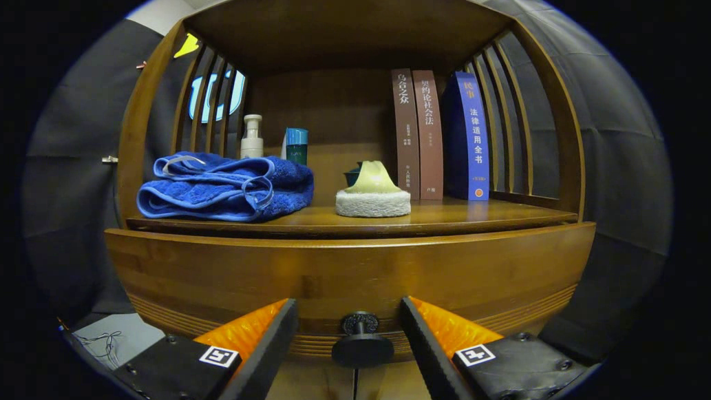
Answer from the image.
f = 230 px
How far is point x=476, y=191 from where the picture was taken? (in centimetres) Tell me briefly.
The estimated depth of point x=476, y=191 from the camera is 33.8 centimetres.

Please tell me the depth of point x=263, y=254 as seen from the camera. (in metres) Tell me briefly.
The z-distance from the camera to point x=263, y=254 is 0.133 metres.

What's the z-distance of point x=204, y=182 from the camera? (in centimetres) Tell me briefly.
From where the picture was taken, point x=204, y=182 is about 17.6 centimetres away.

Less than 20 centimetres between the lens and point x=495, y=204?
no

